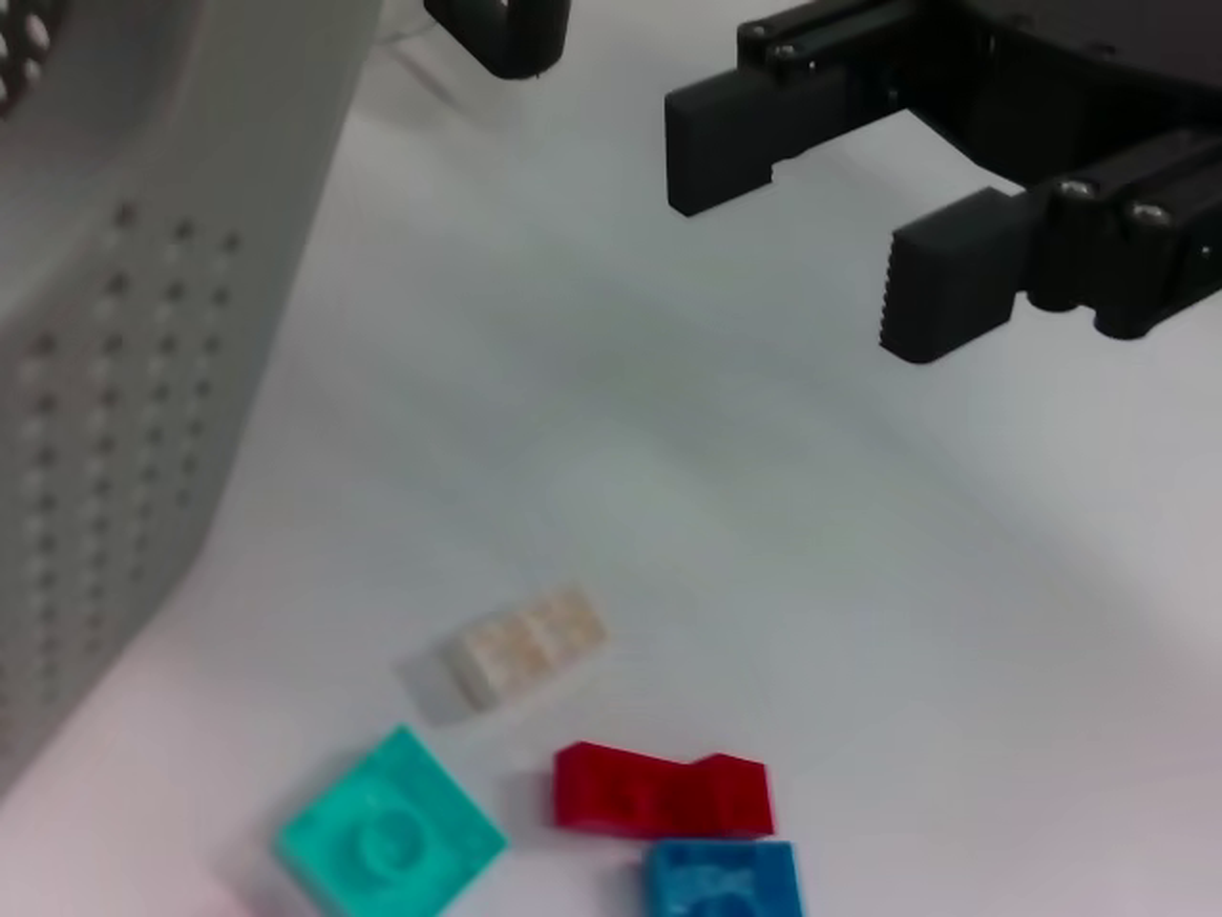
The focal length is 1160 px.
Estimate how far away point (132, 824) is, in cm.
21.4
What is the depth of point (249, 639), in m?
0.24
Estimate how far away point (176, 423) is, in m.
0.16
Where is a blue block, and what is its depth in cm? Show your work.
Position in the image: (724, 881)
Opposite edges: (642, 878), (797, 878)
Size in the image = 797 − 642 = 155 px
Physical size ≈ 3.4 cm
Depth = focal length × physical size / size in the image = 1160 × 3.4 / 155 = 25.4 cm
